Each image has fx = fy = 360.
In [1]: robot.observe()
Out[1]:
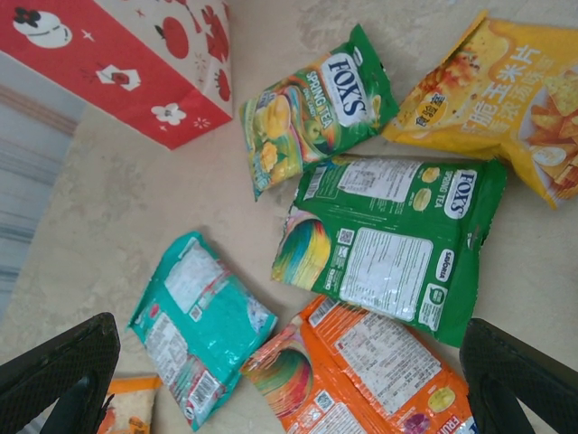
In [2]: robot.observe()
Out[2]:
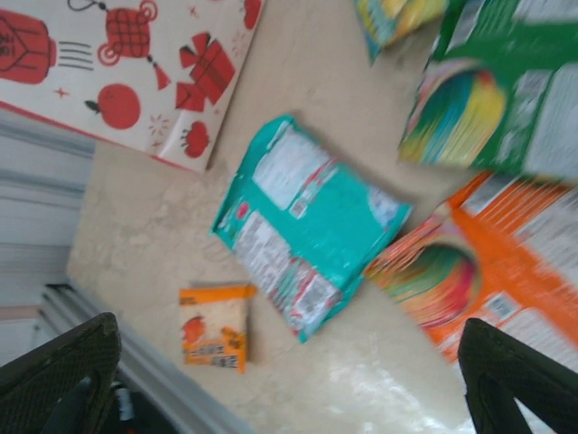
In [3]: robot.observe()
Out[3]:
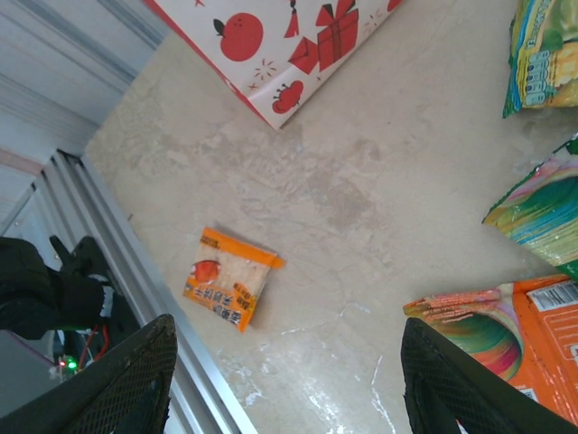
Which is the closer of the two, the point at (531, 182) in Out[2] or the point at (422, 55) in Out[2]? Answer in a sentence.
Between the point at (531, 182) in Out[2] and the point at (422, 55) in Out[2], the one that comes first in depth is the point at (531, 182) in Out[2].

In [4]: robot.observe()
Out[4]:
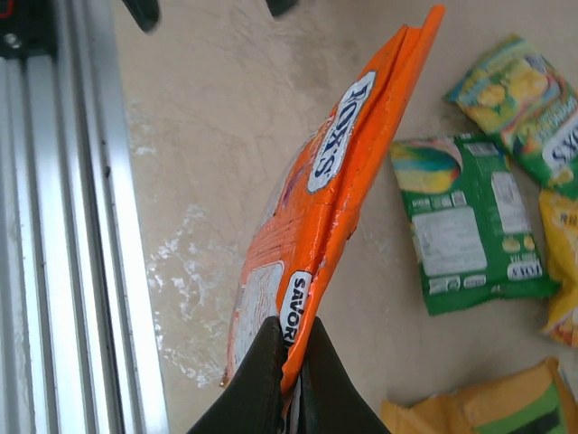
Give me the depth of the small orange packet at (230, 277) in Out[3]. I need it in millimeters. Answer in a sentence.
Seen from the camera, the small orange packet at (230, 277) in Out[3] lies at a depth of 345 millimetres.

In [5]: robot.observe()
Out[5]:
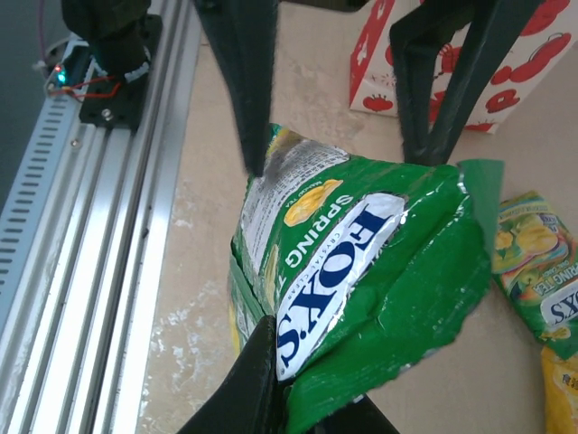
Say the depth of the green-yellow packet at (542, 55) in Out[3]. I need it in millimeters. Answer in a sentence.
Along the camera's viewing axis, the green-yellow packet at (542, 55) in Out[3] is 249 millimetres out.

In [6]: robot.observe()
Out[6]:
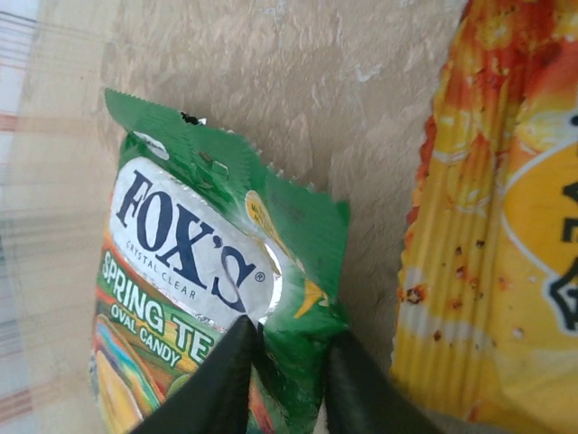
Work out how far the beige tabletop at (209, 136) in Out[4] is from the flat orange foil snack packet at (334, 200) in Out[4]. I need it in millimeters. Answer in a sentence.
The 3D distance between the beige tabletop at (209, 136) in Out[4] and the flat orange foil snack packet at (334, 200) in Out[4] comes to 297 millimetres.

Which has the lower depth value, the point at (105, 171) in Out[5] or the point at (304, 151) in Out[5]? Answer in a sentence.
Between the point at (105, 171) in Out[5] and the point at (304, 151) in Out[5], the one more in the foreground is the point at (304, 151) in Out[5].

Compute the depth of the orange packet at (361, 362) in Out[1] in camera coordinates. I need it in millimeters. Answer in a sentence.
The distance between the lens and the orange packet at (361, 362) in Out[1] is 254 millimetres.

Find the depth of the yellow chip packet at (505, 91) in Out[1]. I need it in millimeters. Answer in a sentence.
The yellow chip packet at (505, 91) in Out[1] sits 264 millimetres from the camera.

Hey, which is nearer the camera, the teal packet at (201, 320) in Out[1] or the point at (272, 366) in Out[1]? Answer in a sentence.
Comparing the teal packet at (201, 320) in Out[1] with the point at (272, 366) in Out[1], the nearer to the camera is the point at (272, 366) in Out[1].

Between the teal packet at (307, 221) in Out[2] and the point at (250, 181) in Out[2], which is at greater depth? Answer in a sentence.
Between the teal packet at (307, 221) in Out[2] and the point at (250, 181) in Out[2], the one lying at greater depth is the point at (250, 181) in Out[2].

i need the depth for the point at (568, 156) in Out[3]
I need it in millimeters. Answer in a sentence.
From where the picture was taken, the point at (568, 156) in Out[3] is about 233 millimetres away.

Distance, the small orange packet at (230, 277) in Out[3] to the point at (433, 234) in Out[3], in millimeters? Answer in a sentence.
The distance separating the small orange packet at (230, 277) in Out[3] and the point at (433, 234) in Out[3] is roughly 187 millimetres.

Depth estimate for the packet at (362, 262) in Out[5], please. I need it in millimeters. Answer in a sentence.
The packet at (362, 262) in Out[5] is at a depth of 62 millimetres.

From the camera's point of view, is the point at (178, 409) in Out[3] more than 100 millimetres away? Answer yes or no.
yes

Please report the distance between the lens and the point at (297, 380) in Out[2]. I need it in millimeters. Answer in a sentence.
From the lens, the point at (297, 380) in Out[2] is about 292 millimetres away.

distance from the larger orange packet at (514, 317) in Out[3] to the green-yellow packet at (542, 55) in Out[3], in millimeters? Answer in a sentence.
distance from the larger orange packet at (514, 317) in Out[3] to the green-yellow packet at (542, 55) in Out[3] is roughly 183 millimetres

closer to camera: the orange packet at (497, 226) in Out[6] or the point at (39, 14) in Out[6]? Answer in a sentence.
Depth-wise, of the orange packet at (497, 226) in Out[6] and the point at (39, 14) in Out[6], the nearer is the orange packet at (497, 226) in Out[6].

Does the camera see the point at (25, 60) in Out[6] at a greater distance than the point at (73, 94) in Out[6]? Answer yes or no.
yes

